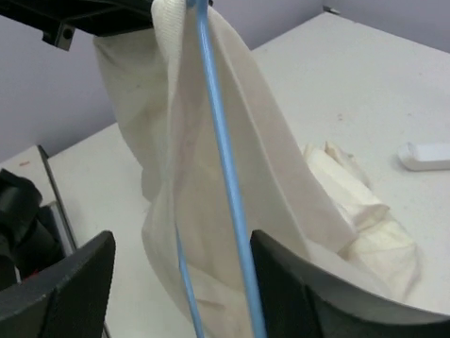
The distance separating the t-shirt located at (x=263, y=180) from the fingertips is 50mm.
